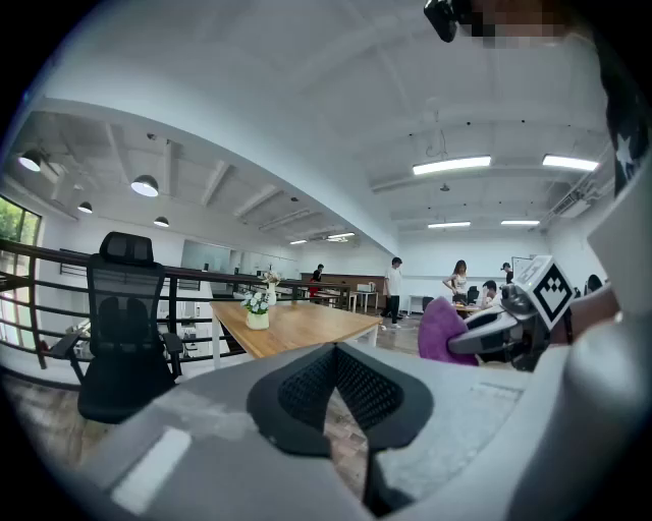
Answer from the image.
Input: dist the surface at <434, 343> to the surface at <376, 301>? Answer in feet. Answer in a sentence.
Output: The distance of the surface at <434, 343> from the surface at <376, 301> is about 20.0 ft.
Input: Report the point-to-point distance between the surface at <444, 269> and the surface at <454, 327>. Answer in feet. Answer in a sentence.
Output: The estimated distance from the surface at <454, 327> to the surface at <444, 269> is 18.6 ft.
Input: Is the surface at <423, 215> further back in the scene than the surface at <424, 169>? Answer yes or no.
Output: Yes.
